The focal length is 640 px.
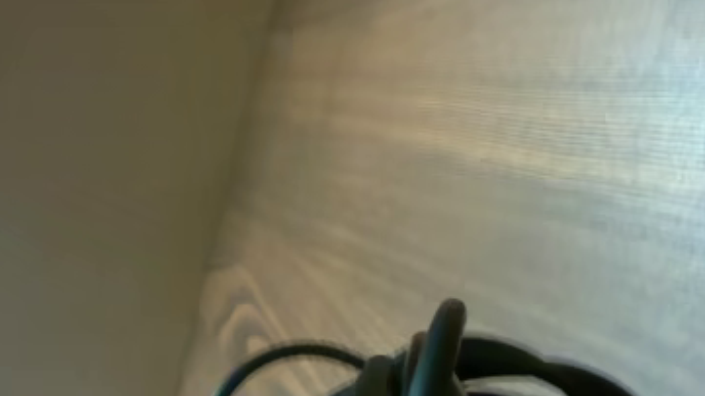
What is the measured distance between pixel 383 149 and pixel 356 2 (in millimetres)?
178

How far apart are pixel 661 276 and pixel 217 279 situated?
0.629m

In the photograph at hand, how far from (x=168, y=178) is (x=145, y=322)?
0.188 m

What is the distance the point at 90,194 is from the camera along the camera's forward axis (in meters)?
0.789

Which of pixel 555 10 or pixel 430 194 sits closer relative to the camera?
pixel 555 10

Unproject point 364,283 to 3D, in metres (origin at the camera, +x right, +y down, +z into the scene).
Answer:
(0.010, 0.063, 0.475)

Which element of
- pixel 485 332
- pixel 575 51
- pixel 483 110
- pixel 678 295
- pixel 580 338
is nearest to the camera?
pixel 678 295

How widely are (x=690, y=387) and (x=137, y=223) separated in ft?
2.295

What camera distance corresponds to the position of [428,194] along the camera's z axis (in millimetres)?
421

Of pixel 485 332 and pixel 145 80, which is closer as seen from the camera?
pixel 485 332

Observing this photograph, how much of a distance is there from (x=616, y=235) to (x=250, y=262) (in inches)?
19.28

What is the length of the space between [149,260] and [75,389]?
182 millimetres

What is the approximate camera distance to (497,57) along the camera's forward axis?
37.9 centimetres

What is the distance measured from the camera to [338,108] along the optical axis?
575mm

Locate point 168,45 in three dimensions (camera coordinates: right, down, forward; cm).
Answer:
(-22.1, -18.7, 78.2)

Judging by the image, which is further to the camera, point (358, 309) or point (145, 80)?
point (145, 80)

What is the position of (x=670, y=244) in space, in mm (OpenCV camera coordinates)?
(132, 20, 252)

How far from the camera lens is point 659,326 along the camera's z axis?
25.1 centimetres

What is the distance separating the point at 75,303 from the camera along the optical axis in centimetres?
81.1

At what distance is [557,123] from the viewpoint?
32.3 centimetres

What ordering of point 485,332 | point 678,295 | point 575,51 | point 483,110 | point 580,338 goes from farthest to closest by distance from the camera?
point 483,110 → point 485,332 → point 575,51 → point 580,338 → point 678,295

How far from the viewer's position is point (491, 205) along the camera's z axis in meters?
0.360

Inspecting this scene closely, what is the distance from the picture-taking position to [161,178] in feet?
2.663
